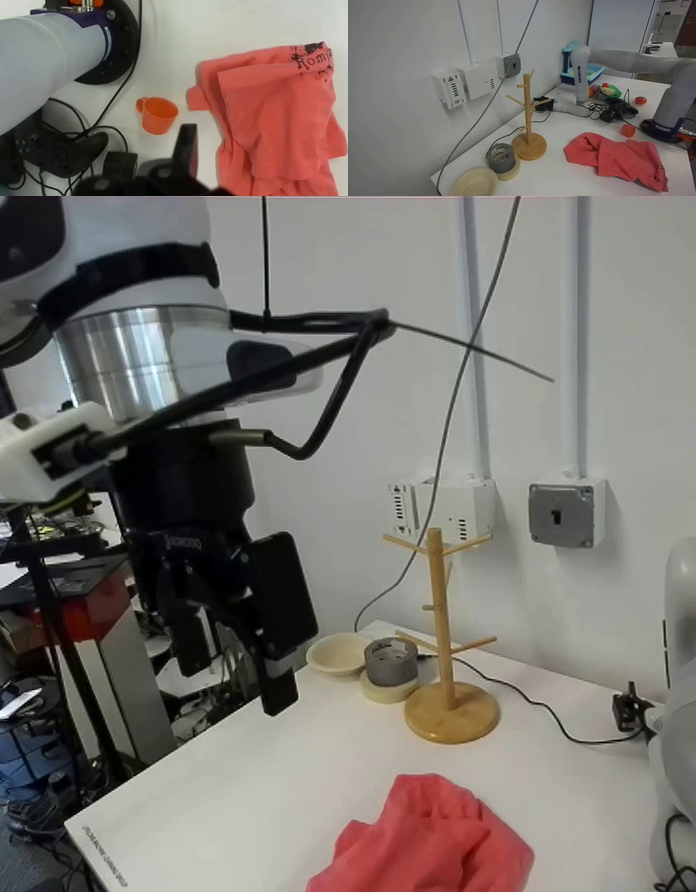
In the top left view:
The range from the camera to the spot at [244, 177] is 62.6 centimeters.
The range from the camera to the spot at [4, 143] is 65.6 centimeters.
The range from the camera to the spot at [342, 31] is 53.0 centimeters.
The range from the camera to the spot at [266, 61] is 53.6 centimeters.
